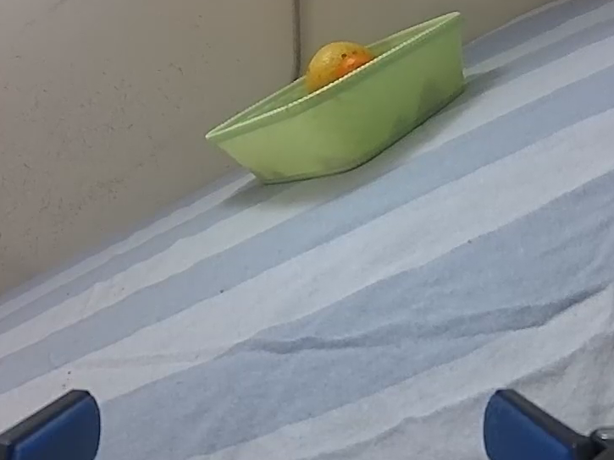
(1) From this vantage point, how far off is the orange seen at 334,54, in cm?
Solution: about 48.2 cm
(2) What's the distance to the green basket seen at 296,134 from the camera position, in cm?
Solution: about 38.2 cm
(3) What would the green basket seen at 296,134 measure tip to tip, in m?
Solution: about 0.176 m
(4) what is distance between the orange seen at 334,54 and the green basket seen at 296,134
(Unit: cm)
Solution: about 13.4 cm
